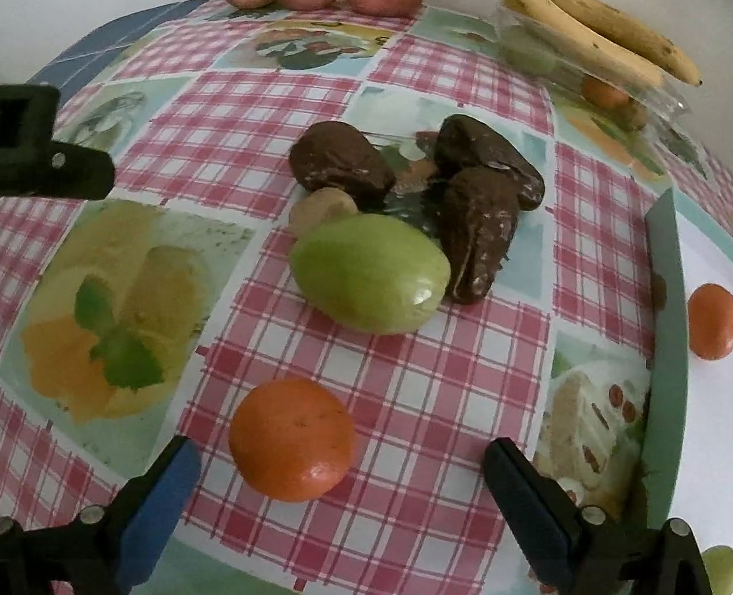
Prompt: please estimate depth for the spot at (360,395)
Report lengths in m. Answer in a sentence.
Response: The camera is 0.117 m from the spot at (360,395).

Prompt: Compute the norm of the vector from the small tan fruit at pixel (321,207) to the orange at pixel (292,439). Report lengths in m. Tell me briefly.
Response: Around 0.082 m.

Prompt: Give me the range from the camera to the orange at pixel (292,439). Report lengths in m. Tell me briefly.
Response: Estimated at 0.084 m.

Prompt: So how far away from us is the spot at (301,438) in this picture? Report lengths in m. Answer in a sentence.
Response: It's 0.084 m away.

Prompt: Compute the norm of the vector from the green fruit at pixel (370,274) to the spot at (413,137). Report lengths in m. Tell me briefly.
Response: Roughly 0.111 m in a straight line.

